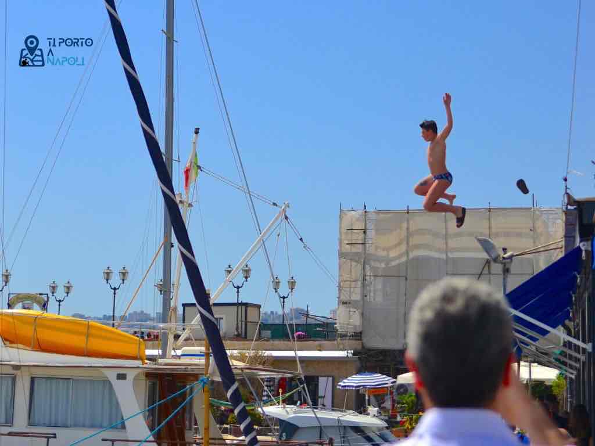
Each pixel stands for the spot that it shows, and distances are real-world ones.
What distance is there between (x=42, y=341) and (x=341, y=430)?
7646mm

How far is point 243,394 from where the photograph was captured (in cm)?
2927

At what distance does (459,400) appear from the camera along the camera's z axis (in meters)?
2.08

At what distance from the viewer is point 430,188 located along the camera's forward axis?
8180 millimetres

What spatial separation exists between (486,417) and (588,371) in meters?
12.4

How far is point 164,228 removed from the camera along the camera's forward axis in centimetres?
1830

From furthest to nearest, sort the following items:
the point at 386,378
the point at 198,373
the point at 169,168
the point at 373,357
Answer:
the point at 373,357
the point at 386,378
the point at 169,168
the point at 198,373

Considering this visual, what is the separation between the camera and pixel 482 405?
6.87 feet

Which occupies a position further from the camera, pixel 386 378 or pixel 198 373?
pixel 386 378

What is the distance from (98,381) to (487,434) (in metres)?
13.8

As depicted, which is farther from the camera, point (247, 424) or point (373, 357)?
point (373, 357)

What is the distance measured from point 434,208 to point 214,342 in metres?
2.70

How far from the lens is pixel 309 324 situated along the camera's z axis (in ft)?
157

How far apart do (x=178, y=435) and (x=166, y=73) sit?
799 cm

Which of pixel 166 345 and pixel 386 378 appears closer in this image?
pixel 166 345

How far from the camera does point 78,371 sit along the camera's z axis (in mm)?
15039

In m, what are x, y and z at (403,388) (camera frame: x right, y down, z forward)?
(3.91, 6.09, 31.97)

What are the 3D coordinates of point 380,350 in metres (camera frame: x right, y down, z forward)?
(4.00, 6.12, 41.62)

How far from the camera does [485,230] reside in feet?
142

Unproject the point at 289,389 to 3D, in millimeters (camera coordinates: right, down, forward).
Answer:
(-329, 6982, 36406)

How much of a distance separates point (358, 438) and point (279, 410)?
192 cm

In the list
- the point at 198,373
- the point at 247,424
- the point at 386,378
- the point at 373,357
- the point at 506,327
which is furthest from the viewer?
the point at 373,357

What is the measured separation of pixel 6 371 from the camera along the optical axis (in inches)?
599
